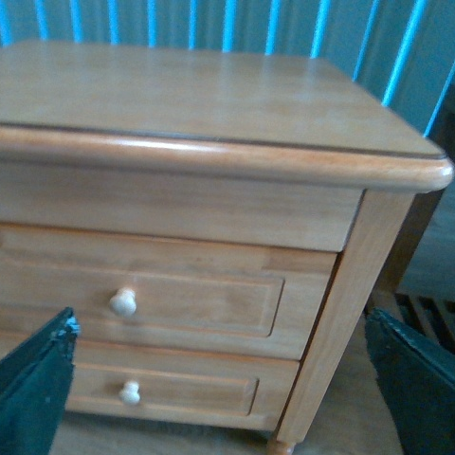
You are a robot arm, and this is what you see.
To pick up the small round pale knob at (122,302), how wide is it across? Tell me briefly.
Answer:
Probably around 0.9 inches.
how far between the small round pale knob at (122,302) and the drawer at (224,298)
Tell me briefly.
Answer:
Best guess: 3.7 inches.
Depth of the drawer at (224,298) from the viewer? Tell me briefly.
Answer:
About 14.0 inches.
